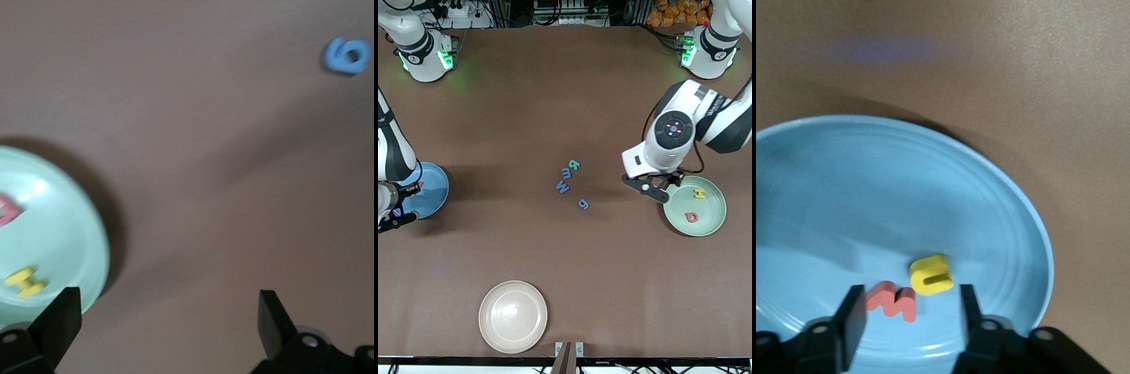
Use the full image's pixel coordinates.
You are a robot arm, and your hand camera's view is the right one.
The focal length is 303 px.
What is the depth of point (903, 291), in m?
0.190
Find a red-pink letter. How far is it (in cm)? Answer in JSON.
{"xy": [892, 300], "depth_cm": 18.9}
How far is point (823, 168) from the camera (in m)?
0.149
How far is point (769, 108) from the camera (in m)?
0.144
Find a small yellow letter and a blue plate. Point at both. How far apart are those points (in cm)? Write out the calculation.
Small yellow letter: pixel (930, 275), depth ~ 17.1 cm
Blue plate: pixel (799, 202), depth ~ 16.0 cm
Gap in the image plane ~ 8.2 cm
Depth gap = 17.1 - 16.0 = 1.1 cm
Straight-line distance = sqrt(gap in the image plane**2 + depth gap**2) = sqrt(8.2**2 + 1.1**2) = 8.3 cm
